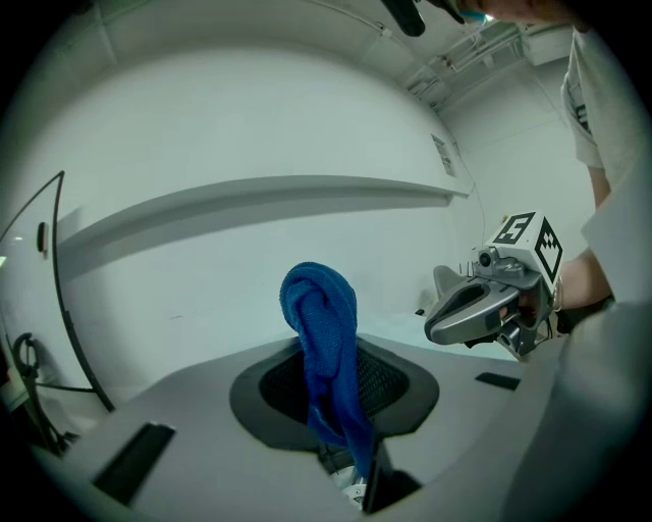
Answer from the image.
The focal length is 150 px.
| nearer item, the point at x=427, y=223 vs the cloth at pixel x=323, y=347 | cloth at pixel x=323, y=347 |
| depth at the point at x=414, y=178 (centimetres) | 102.1 |
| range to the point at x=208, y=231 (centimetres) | 59.3 |
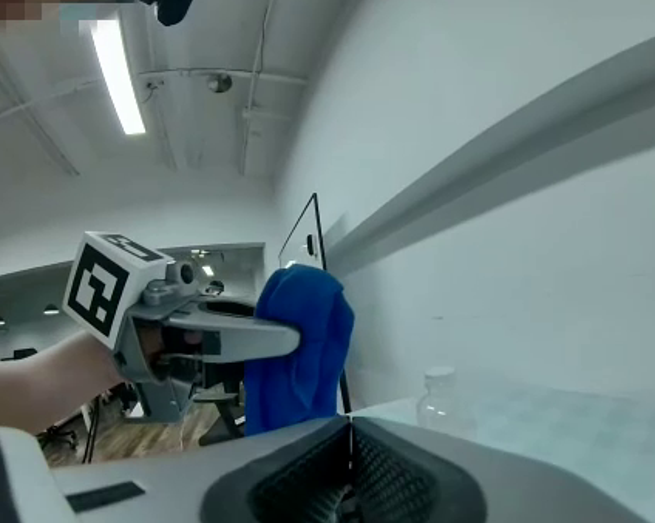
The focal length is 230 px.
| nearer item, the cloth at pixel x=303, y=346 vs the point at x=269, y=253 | cloth at pixel x=303, y=346 |
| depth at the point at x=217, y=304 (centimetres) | 21.4 |
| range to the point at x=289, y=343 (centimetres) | 17.4 |
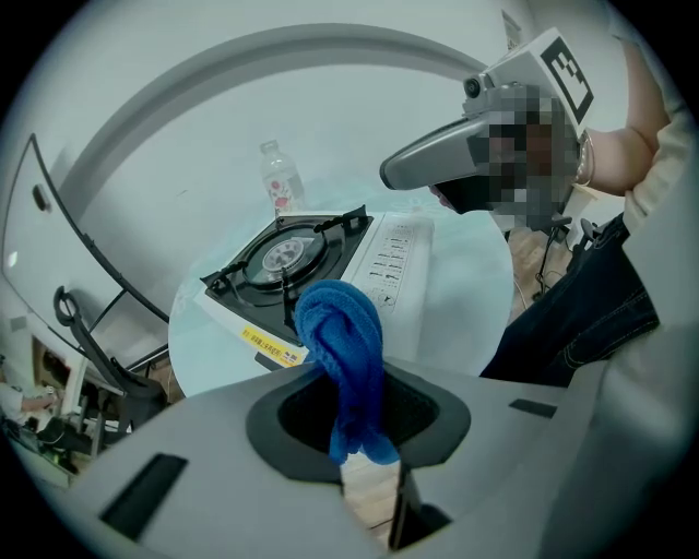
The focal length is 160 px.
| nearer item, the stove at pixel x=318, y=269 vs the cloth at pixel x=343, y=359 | cloth |
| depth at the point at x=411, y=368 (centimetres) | 8.5 |
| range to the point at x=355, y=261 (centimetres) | 19.1 |
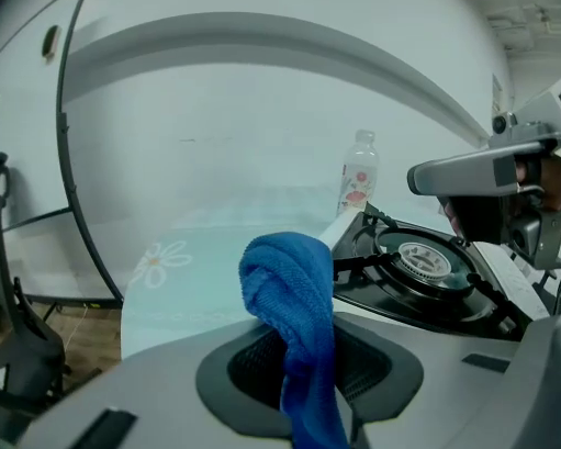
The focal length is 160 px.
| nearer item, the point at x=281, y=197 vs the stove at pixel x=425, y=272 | stove at pixel x=425, y=272 |
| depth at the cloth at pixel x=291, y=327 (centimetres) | 7.3 |
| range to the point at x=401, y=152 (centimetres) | 86.9 |
